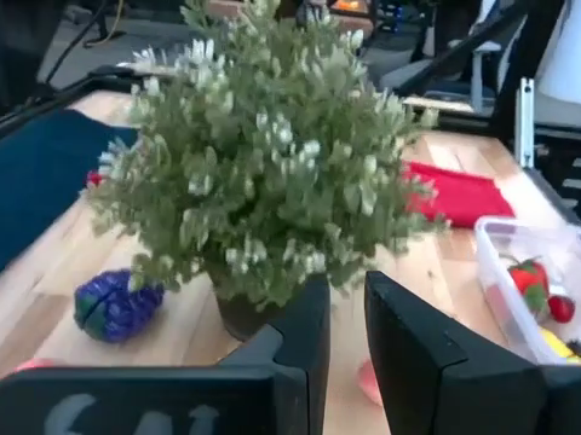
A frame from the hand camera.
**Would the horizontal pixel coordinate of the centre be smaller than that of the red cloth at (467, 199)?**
Yes

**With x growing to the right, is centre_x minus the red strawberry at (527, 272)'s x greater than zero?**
No

